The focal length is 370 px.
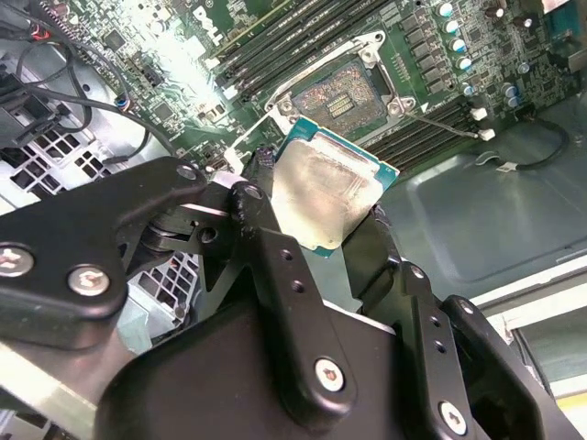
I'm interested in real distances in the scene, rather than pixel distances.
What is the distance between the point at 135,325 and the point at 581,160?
363mm

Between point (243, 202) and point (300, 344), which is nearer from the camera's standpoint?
point (300, 344)

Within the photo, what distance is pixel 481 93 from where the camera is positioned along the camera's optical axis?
0.897ft

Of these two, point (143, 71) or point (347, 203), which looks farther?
point (143, 71)

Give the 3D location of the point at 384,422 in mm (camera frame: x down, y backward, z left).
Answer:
(37, -66, -17)

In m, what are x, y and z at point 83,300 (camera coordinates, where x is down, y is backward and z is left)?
(0.013, -0.058, 0.034)

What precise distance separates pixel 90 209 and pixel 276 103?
0.736 ft

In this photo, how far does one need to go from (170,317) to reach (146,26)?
0.760 ft

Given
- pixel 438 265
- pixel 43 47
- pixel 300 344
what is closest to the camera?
pixel 300 344

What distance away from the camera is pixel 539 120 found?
27.2cm

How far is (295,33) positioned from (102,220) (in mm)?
227

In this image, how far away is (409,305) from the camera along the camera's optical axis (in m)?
0.097

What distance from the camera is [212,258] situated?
0.368 ft

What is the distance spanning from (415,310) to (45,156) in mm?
297

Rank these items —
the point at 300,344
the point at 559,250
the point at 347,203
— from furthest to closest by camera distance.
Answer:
the point at 559,250, the point at 347,203, the point at 300,344

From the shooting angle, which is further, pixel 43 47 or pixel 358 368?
pixel 43 47

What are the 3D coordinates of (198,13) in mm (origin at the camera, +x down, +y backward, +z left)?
(-143, -251, 65)

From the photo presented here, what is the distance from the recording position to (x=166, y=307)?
0.316 meters

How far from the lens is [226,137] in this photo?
30.4 cm

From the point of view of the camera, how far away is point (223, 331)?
0.068 metres

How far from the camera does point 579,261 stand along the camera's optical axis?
0.183 metres

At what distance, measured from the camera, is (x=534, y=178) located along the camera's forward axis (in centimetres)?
25.1

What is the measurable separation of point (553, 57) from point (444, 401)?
0.939 feet
